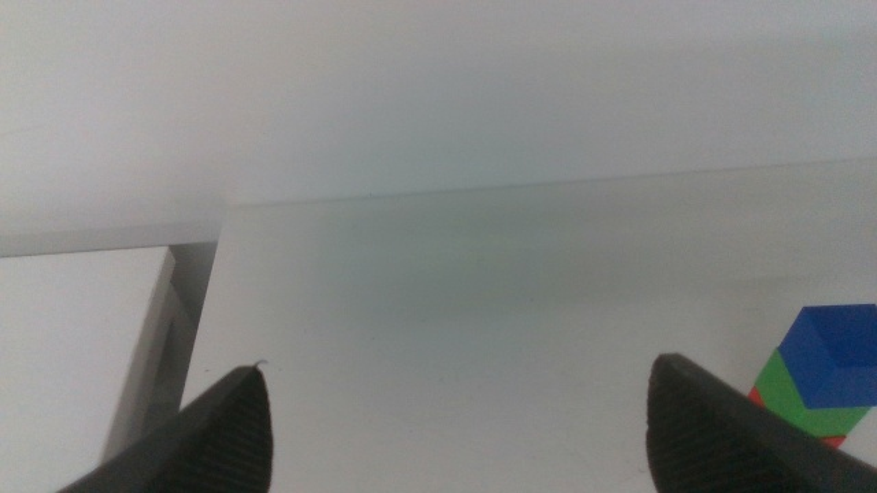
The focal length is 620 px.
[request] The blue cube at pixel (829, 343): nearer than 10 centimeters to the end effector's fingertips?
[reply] No
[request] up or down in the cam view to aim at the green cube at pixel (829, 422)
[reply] Down
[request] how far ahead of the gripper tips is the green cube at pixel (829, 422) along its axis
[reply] 27.0 centimeters
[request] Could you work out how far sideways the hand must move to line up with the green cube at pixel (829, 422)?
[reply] 27.6 centimeters right
